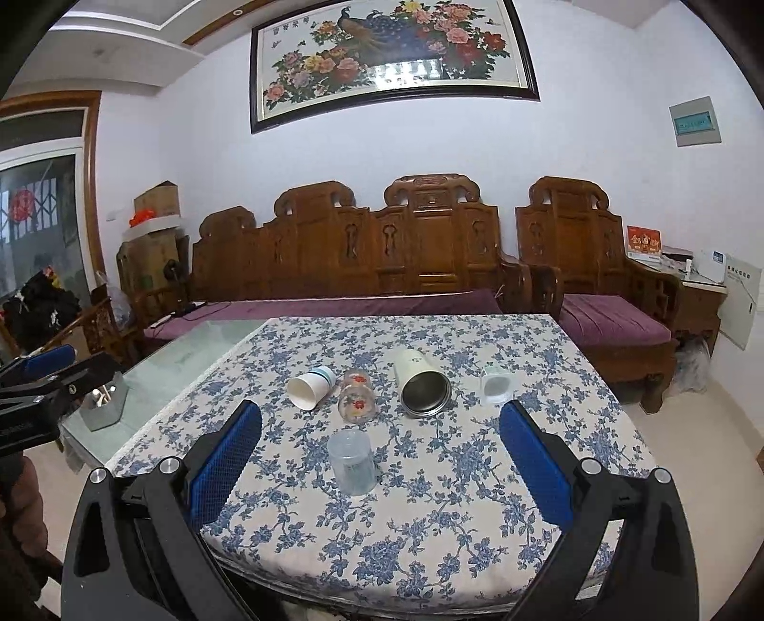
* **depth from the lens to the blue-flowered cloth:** 28.3 centimetres.
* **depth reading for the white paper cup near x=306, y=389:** 52.9 centimetres.
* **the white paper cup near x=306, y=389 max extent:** 10.2 centimetres.
